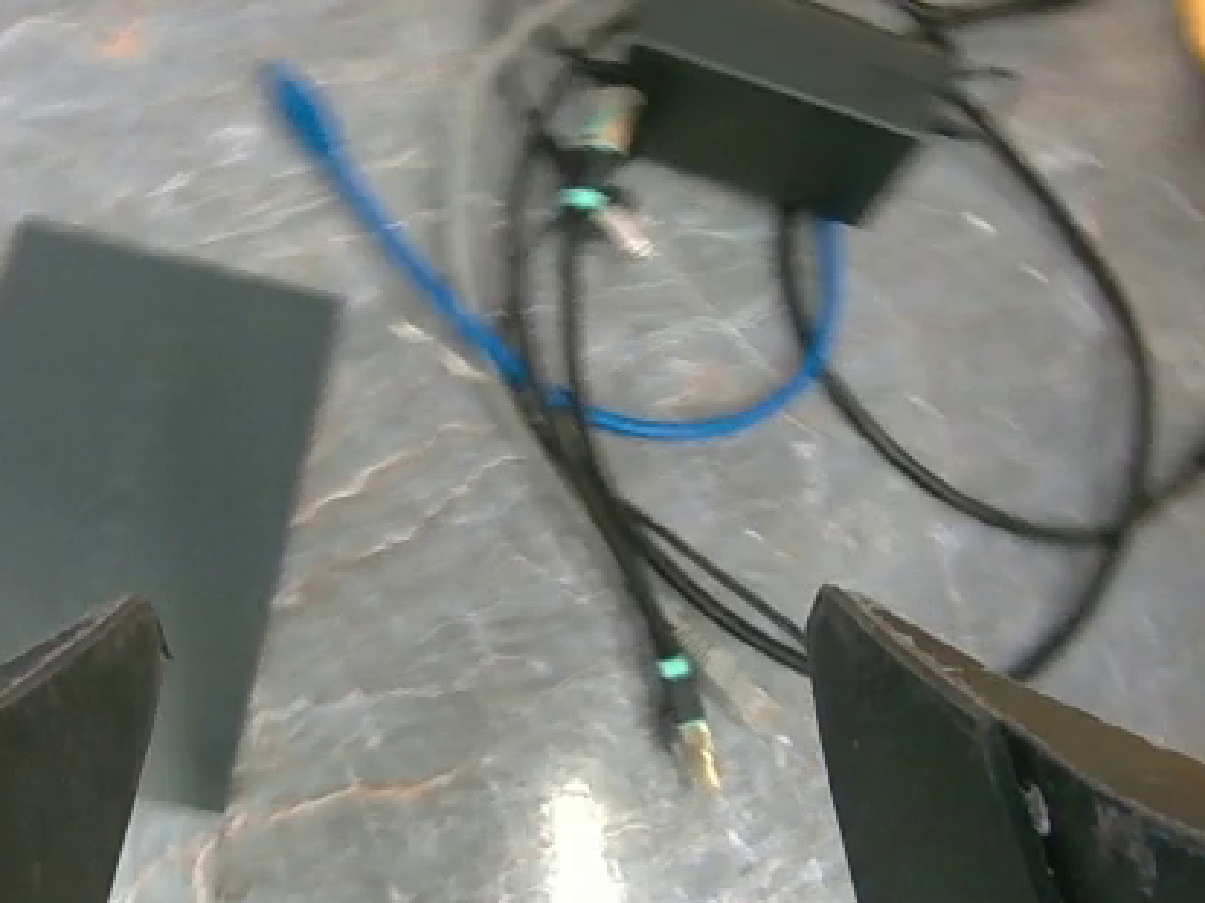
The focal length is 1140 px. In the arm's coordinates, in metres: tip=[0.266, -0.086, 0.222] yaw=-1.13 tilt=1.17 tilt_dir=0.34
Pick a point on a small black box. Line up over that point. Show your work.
Small black box: pixel (791, 100)
Spot straight below the gripper: (341, 727)
Offset right in the picture ≈ 0.132 m
Offset up in the picture ≈ 0.194 m
Picture right, in the arm's axes = (cos(yaw), sin(yaw)) = (cos(-1.13), sin(-1.13)) = (0.427, -0.904)
Picture up, in the arm's axes = (-sin(yaw), cos(yaw)) = (0.904, 0.427)
Move = offset right * picture right + offset up * picture up = 0.132 * (0.427, -0.904) + 0.194 * (0.904, 0.427) = (0.232, -0.036) m
Target = tip + move = (0.266, -0.086) + (0.232, -0.036) = (0.498, -0.122) m
Distance to move = sqrt(0.232^2 + (-0.036)^2) = 0.235 m
Lined up before the move (within 0.02 m)? 0.235 >= 0.02, so no
